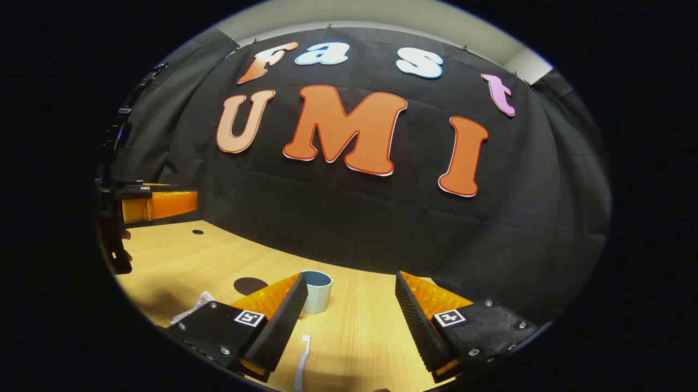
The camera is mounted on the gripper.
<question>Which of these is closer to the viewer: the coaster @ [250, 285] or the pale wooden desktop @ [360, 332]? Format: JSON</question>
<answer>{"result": "pale wooden desktop"}</answer>
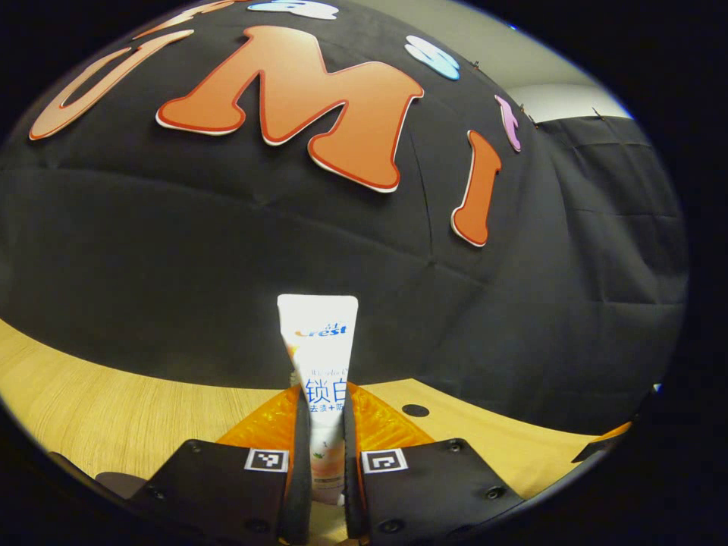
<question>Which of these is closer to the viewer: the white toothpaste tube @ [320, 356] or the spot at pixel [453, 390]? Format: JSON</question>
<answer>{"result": "white toothpaste tube @ [320, 356]"}</answer>
